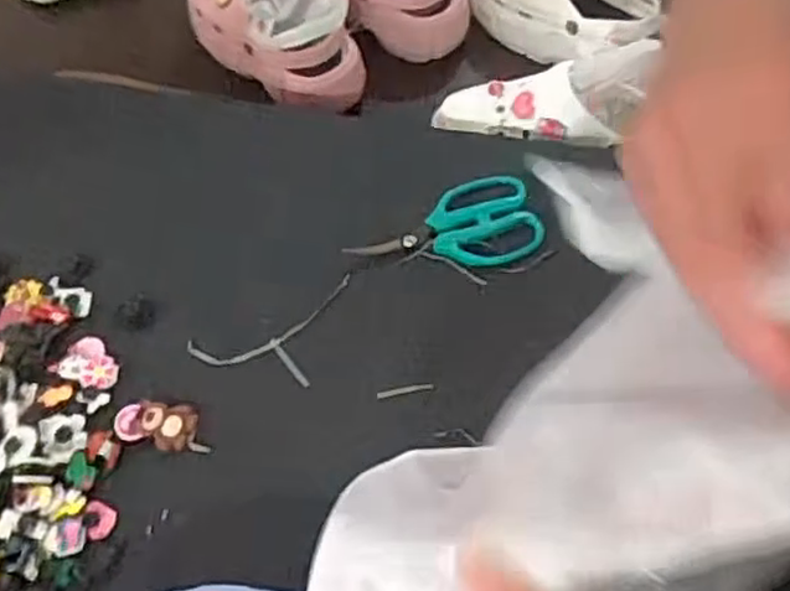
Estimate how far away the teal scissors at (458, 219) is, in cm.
65.8
